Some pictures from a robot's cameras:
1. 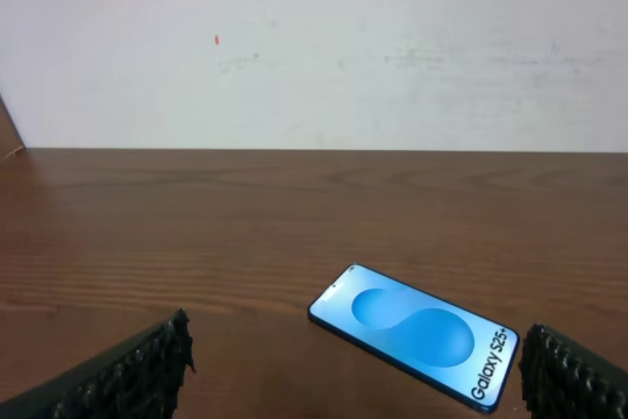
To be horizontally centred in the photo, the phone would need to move left.
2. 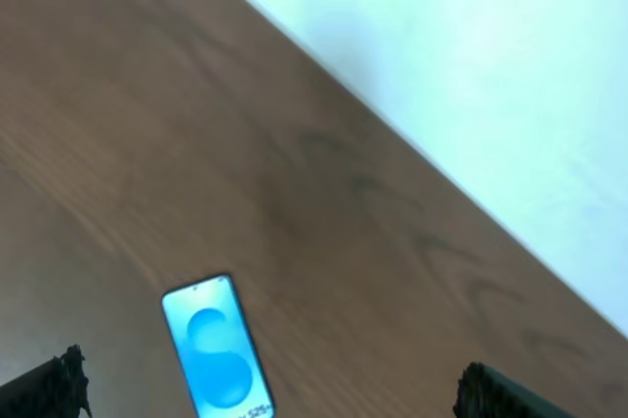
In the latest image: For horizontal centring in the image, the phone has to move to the right.
